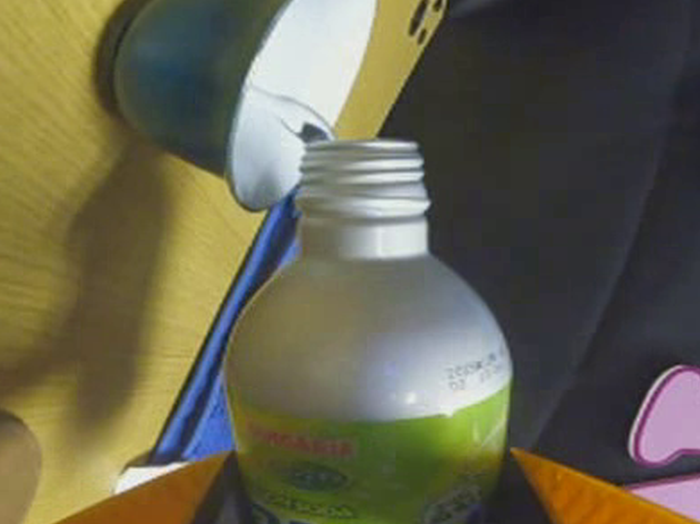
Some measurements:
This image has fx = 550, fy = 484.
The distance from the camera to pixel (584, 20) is 20.3 inches.
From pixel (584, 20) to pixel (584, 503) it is 23.6 inches.
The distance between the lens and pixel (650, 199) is 17.4 inches.
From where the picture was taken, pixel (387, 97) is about 20.0 inches away.
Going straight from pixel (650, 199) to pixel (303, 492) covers 18.0 inches.
